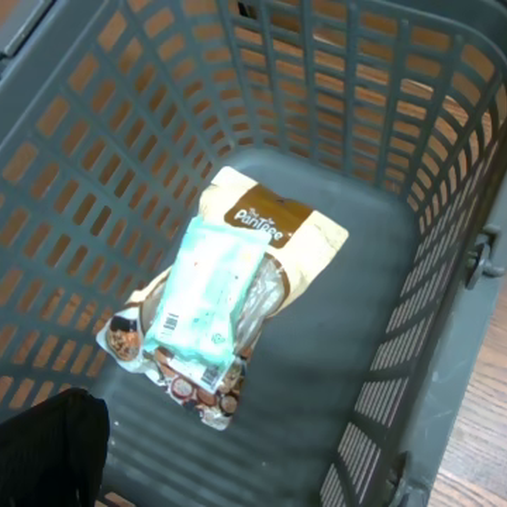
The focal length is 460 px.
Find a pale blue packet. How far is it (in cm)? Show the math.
Pixel: (223, 248)
Endpoints: (184, 362), (235, 226)
Apparent size = √((235 - 184)² + (362 - 226)²) = 145 px
Real size ≈ 13.1 cm
Distance = focal length · real size / apparent size = 460 · 13.1 / 145 = 41.6 cm
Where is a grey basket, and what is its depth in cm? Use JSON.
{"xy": [382, 104], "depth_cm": 35.9}
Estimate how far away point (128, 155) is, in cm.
36.9
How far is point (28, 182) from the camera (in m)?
0.294
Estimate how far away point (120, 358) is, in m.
0.418
